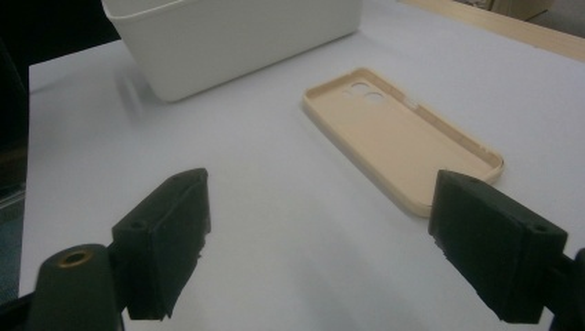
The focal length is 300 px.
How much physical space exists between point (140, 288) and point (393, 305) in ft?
0.468

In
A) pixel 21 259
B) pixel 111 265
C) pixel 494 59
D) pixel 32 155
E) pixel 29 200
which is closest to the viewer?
pixel 111 265

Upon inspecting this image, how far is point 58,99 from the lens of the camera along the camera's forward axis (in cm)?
35.3

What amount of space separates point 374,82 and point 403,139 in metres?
0.085

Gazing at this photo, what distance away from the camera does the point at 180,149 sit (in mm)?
271

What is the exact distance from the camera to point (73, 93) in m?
0.359

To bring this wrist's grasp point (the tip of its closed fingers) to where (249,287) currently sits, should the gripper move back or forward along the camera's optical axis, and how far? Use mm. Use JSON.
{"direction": "forward", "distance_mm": 68}

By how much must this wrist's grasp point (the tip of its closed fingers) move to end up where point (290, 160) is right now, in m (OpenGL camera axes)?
(-0.010, 0.011, -0.134)

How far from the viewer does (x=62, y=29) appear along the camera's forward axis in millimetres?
504

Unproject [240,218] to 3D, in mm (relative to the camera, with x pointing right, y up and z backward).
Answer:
(-36, -38, -214)

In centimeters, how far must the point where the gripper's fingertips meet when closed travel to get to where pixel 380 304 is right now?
9.8

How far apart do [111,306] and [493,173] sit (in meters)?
0.234

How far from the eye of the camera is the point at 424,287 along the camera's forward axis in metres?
0.169

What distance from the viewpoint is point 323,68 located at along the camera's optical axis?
33.4 centimetres

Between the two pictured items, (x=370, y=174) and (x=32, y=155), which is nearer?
(x=370, y=174)

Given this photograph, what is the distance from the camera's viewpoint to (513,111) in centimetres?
25.6

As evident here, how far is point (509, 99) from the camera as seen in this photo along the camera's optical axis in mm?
266

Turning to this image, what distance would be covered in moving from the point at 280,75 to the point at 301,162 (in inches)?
5.32

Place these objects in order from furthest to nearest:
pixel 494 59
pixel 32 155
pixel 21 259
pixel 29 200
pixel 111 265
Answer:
1. pixel 494 59
2. pixel 32 155
3. pixel 29 200
4. pixel 21 259
5. pixel 111 265

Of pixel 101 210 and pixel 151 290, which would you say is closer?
pixel 151 290

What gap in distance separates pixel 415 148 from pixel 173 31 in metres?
0.236

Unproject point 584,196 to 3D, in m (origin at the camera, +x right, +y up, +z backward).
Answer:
(0.192, -0.020, -0.195)

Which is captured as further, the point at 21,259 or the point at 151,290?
the point at 21,259

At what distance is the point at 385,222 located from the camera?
0.199 m

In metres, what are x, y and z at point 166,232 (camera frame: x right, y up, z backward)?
(-0.029, -0.016, -0.070)

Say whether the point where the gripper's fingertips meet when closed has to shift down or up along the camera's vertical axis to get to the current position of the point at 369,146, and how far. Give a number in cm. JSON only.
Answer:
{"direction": "up", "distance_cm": 2.2}

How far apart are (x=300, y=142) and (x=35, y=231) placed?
8.55 inches
